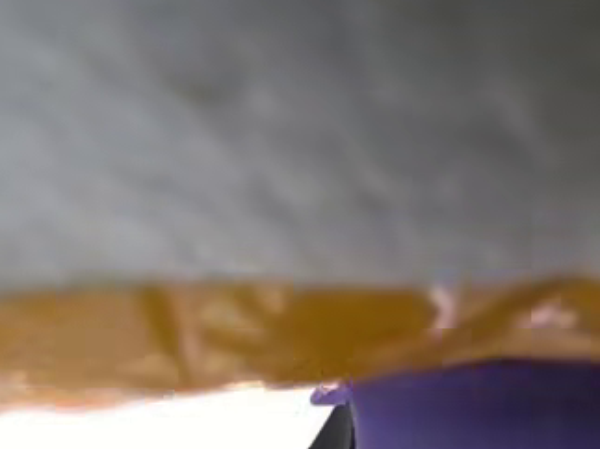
What is the distance between the camera and pixel [257, 221]? Use a full sentence.
Pixel [257, 221] is at a depth of 59 mm.
Does pixel [132, 110] fall at a range of less than 95 mm from the camera? Reply YES or NO.
YES
What's the camera's distance to pixel [554, 141]? Use a full sentence.
The distance between the lens and pixel [554, 141] is 52 mm.
